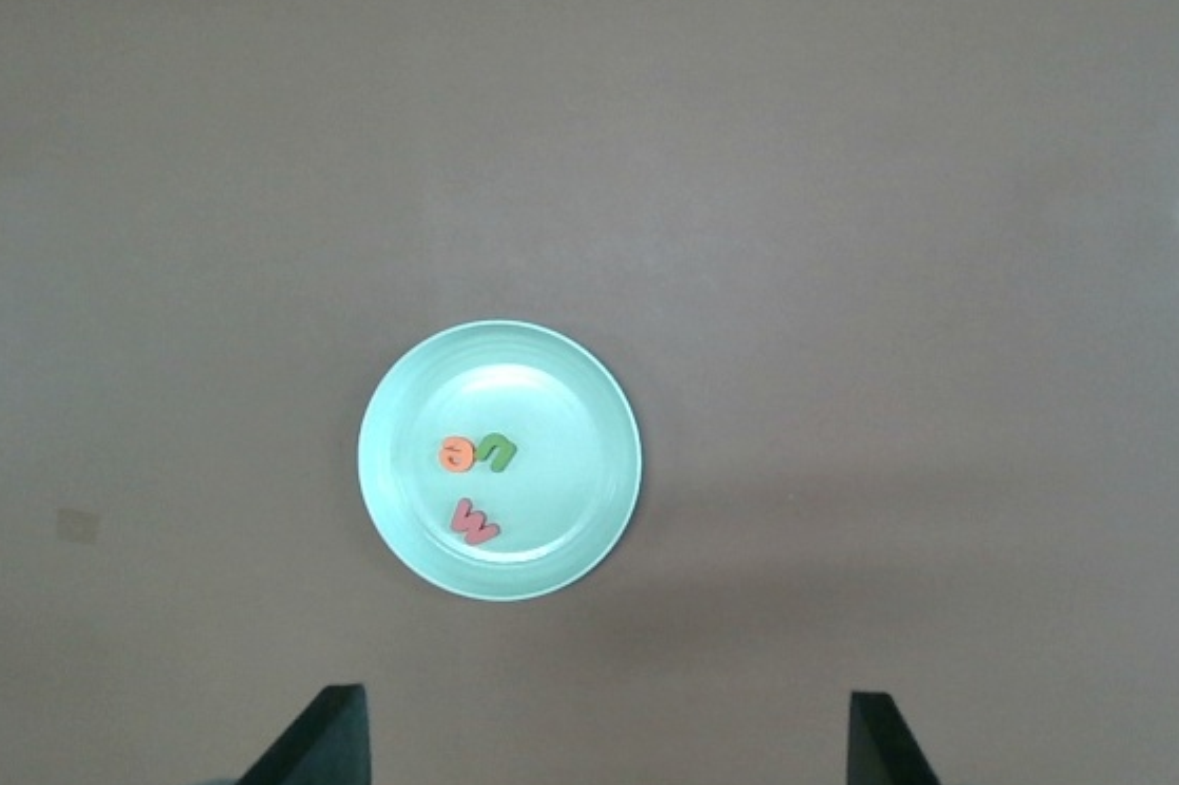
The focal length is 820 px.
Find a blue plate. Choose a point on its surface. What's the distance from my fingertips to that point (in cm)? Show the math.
Where the fingertips would meet: at (615, 707), depth ≈ 16.4 cm
Blue plate: at (498, 433), depth ≈ 59.1 cm
Ahead = object depth - fingertip depth = 59.1 - 16.4 = 42.7 cm
Right of the fingertips ≈ -11.3 cm
Down from the fingertips ≈ -4.3 cm
Distance = √(ahead² + right² + down²) = √(42.7² + (-11.3)² + (-4.3)²) = 44.4 cm
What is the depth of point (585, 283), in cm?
58.8
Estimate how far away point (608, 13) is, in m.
0.57
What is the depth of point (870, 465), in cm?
59.5
